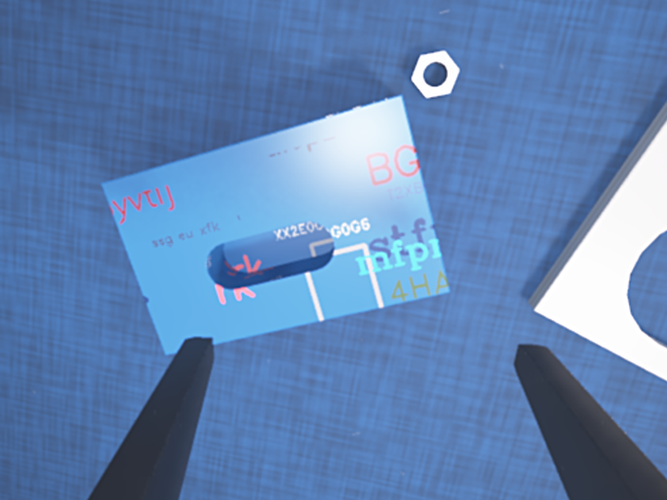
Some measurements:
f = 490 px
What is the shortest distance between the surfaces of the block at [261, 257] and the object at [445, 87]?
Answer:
0.7 centimetres
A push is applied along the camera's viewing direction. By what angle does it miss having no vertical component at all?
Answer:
74°
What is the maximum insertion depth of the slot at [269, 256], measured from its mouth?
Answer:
1.9 centimetres
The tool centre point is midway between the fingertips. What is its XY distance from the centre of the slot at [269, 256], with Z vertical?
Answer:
3.2 centimetres
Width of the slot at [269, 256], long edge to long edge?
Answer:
1.6 centimetres
